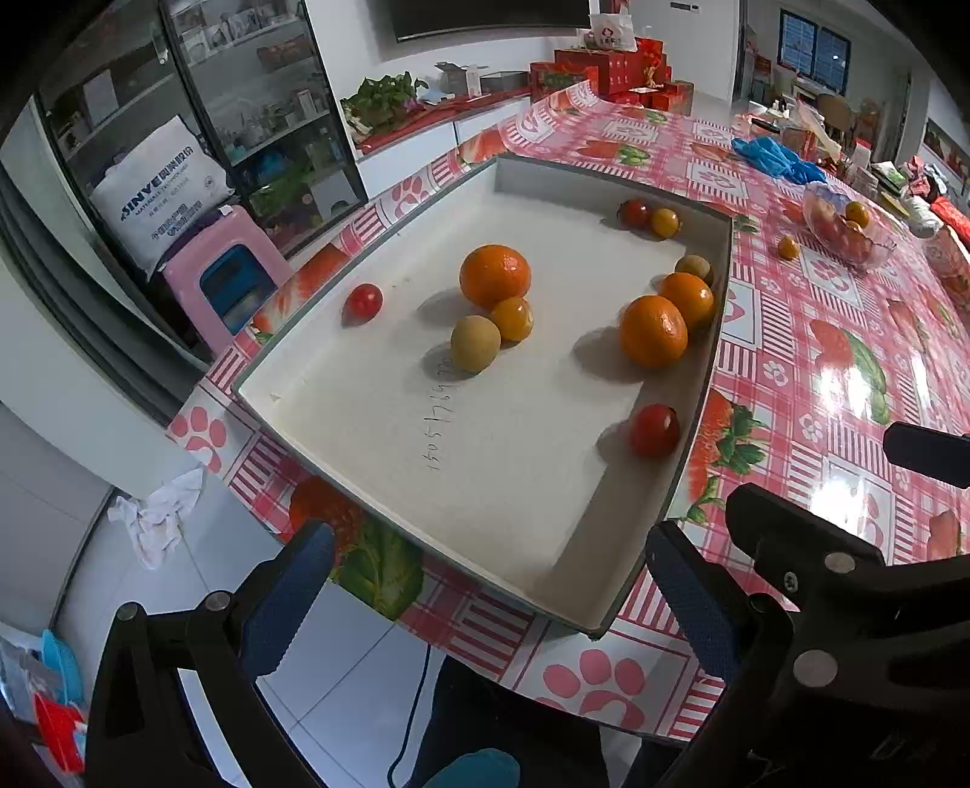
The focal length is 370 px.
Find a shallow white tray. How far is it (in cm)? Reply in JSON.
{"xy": [510, 469], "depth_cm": 16.8}
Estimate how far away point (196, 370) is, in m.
0.829
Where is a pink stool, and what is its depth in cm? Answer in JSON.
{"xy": [230, 267], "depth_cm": 77.4}
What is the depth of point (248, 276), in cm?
83.7
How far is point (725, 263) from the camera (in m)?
0.193
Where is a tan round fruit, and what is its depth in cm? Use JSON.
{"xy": [476, 337], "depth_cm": 18.0}
